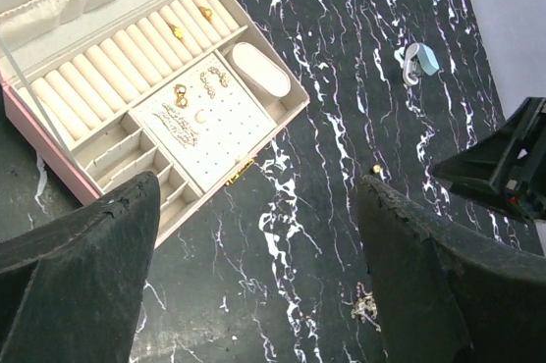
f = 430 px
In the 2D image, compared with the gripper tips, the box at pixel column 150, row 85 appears higher.
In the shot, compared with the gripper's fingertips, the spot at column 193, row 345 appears lower.
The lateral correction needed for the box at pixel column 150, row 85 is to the left.
